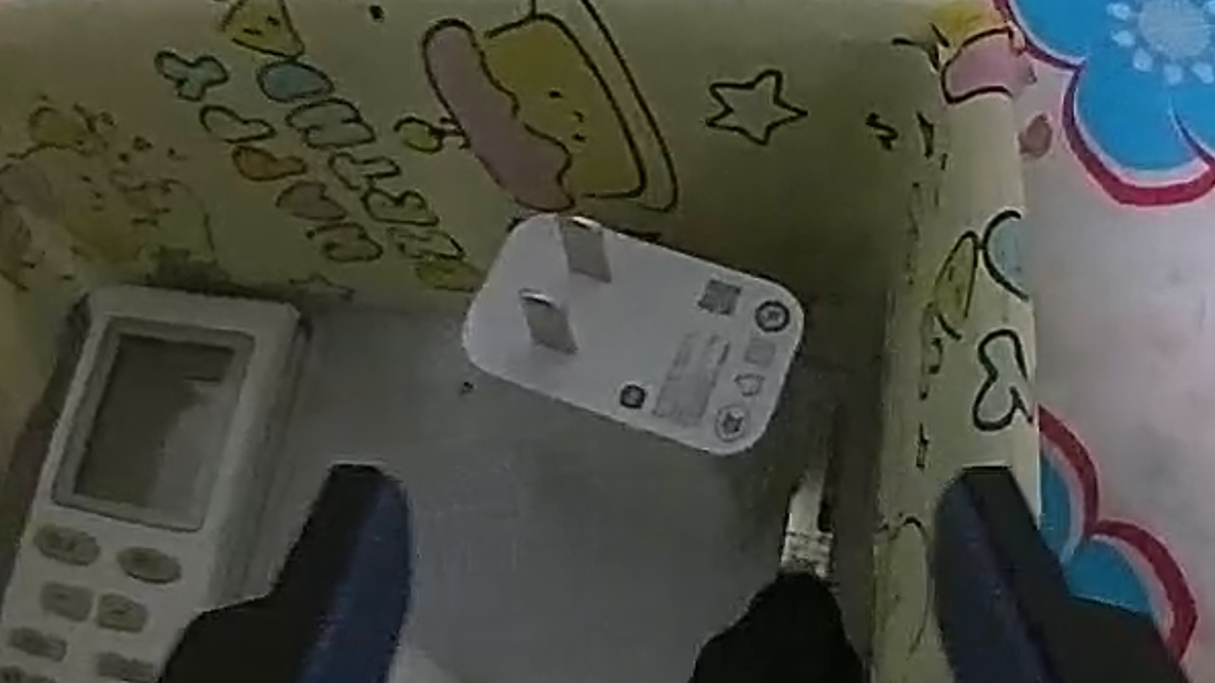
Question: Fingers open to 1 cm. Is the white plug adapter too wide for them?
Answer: yes

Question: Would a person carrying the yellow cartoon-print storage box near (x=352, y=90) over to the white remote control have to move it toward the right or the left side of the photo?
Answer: left

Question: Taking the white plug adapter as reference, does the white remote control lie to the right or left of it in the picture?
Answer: left

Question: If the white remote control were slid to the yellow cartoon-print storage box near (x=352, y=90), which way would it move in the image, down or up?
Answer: up

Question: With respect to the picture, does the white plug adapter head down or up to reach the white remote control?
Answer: down

